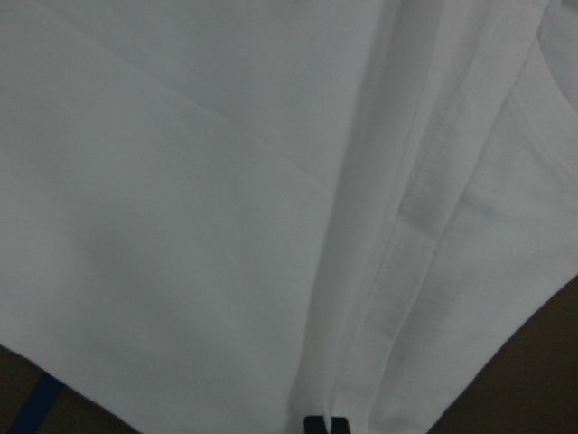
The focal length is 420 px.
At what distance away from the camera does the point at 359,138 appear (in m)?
0.19

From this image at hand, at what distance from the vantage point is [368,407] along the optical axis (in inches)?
7.60

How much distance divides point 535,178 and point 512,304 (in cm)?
6.1

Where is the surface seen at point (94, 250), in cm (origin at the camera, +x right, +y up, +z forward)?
(-8.7, -1.6, 18.6)

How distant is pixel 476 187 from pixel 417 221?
0.103 feet

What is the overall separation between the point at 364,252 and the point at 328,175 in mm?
39

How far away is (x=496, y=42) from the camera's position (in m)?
0.20

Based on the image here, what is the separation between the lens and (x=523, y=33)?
0.20 m

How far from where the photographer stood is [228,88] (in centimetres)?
19.2

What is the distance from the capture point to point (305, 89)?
0.19 m

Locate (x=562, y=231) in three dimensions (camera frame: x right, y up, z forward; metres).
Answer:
(0.130, -0.008, 0.200)

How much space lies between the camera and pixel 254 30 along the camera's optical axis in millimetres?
190

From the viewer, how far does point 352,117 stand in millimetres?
194

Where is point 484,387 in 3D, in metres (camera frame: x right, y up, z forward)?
(0.091, -0.081, 0.196)

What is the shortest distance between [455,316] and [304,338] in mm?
71

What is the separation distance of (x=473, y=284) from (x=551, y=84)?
10.3cm

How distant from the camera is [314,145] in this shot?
0.639 feet

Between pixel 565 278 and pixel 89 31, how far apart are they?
24.9 centimetres
